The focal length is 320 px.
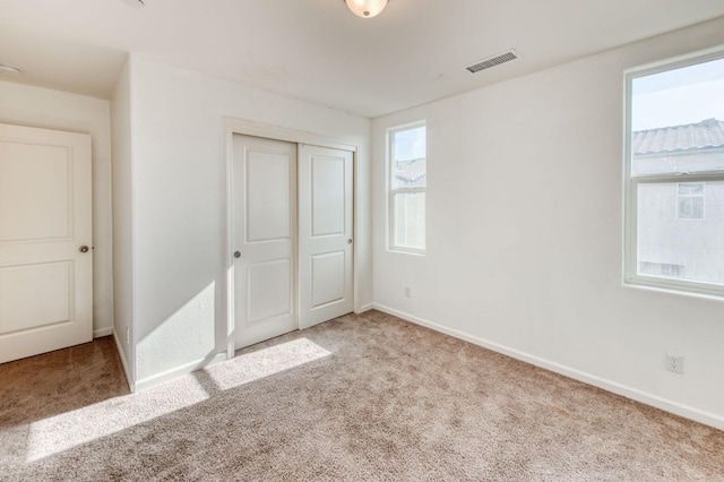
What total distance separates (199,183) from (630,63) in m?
3.34

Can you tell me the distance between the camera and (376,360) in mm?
2857

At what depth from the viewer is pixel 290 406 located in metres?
2.19

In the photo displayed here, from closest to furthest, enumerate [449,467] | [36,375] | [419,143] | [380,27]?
[449,467]
[380,27]
[36,375]
[419,143]

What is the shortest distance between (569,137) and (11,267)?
16.0ft

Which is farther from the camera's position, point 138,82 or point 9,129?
point 9,129

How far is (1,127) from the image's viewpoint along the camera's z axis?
273 centimetres

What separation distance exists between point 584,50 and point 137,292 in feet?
12.2

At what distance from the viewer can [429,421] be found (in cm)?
204

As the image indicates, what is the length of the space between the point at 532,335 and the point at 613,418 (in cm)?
81

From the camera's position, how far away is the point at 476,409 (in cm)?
216

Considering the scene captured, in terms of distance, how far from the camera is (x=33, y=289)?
2.93m

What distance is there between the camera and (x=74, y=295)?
314 centimetres

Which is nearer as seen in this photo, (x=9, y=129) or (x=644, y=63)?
(x=644, y=63)

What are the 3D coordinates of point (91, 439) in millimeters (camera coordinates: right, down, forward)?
(-1588, 1164, 1868)

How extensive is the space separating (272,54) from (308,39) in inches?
14.9

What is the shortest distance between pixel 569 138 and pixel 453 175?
3.48 ft

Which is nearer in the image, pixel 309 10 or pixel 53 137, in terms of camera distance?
pixel 309 10

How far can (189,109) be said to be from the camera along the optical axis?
8.49ft

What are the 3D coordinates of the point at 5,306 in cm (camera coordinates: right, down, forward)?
(-314, 57, 280)

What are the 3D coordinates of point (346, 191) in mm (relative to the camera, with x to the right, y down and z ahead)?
(-187, -604, 3910)

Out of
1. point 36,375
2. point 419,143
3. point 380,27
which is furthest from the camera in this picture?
point 419,143

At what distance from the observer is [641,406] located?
2.19 m
